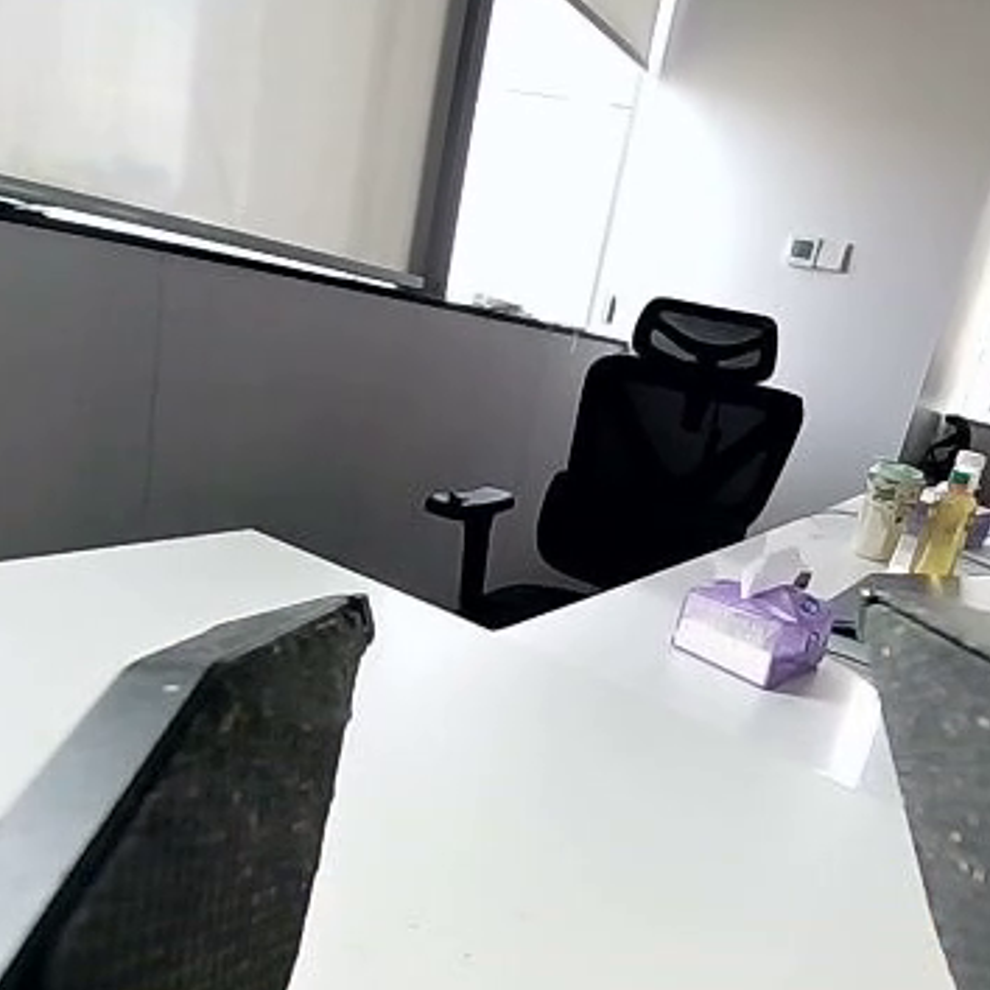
Operator: Let me know the length of the purple tissue box seen at <767, 639>. Answer in centimeters. No need to be exact.
Robot: Roughly 12 cm.
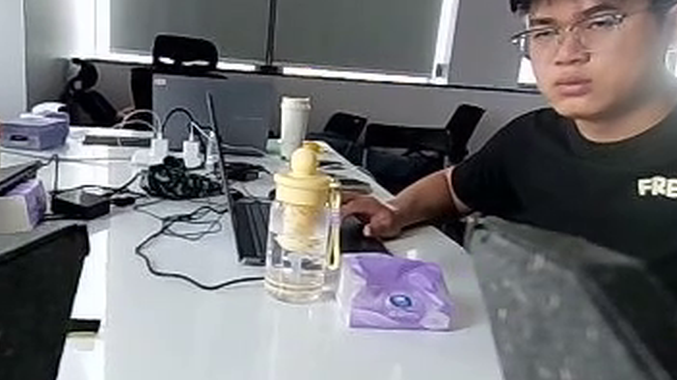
Operator: Let me know the length of the bottle seen at <301, 245>. Answer in centimeters. No need to be exact.
Robot: Roughly 19 cm.
